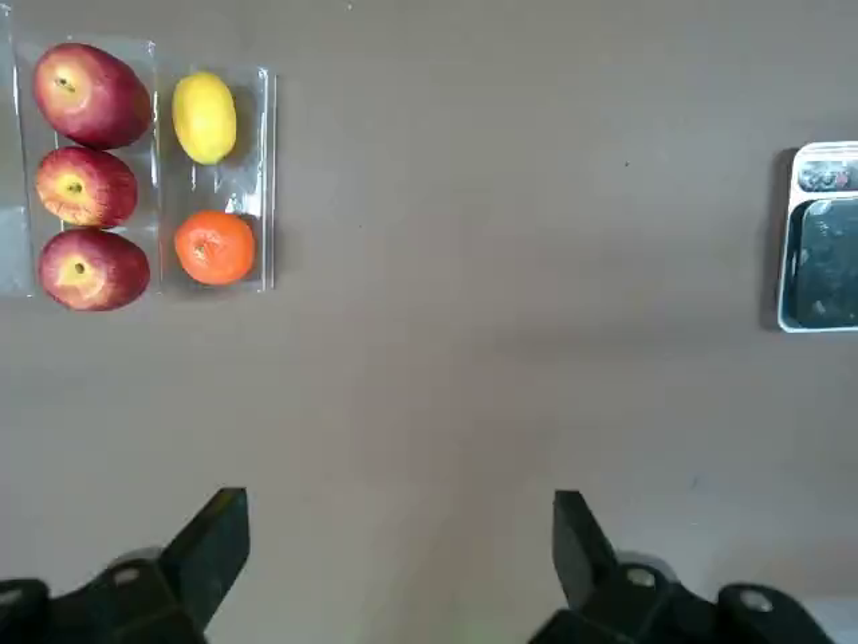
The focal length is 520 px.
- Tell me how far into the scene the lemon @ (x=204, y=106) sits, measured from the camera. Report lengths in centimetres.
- 47.2 centimetres
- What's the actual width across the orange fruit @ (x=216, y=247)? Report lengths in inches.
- 2.8 inches
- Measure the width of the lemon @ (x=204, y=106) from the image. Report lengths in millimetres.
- 55 millimetres
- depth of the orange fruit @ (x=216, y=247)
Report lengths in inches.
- 19.6 inches
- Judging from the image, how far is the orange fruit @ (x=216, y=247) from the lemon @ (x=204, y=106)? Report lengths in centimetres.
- 12.8 centimetres
